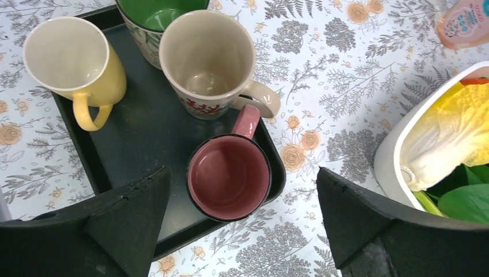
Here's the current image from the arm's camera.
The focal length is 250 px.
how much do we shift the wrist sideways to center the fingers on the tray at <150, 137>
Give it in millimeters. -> left by 134 mm
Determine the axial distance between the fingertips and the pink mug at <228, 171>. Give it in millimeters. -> approximately 112 mm
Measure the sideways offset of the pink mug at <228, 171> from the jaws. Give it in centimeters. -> left by 2.2 cm
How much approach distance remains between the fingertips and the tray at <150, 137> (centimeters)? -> approximately 15.0 cm
